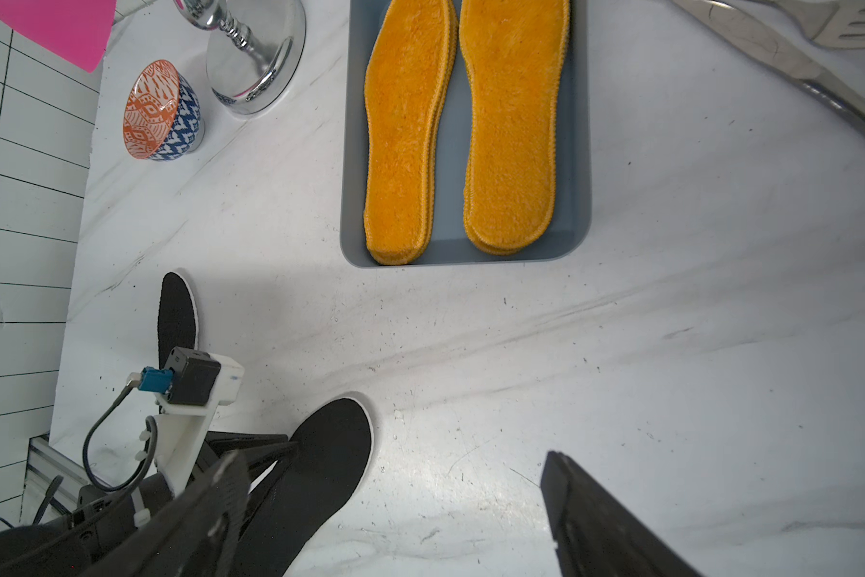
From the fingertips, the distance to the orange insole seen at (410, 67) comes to 11.8 in.
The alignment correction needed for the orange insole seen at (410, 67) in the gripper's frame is 0.4 in right and 4.9 in up.
